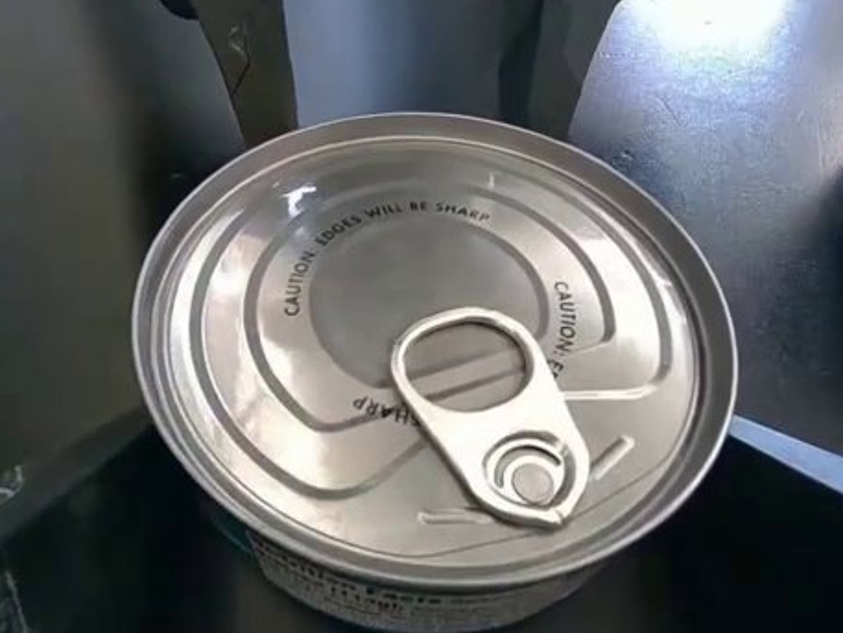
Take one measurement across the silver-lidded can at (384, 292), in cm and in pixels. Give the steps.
True size ≈ 7.7 cm
Endpoints: (269, 143), (595, 563)
Size in the image = √((595 − 269)² + (563 − 143)²) = 532 px
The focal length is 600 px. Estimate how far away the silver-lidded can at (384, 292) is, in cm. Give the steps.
Depth = focal length × true size / size in the image = 600 × 7.7 / 532 = 8.7 cm
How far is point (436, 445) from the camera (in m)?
0.075
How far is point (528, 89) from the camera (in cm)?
11.5
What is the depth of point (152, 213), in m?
0.145
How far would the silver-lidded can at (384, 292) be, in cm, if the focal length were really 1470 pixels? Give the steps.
Depth = focal length × true size / size in the image = 1470 × 7.7 / 532 = 21.3 cm
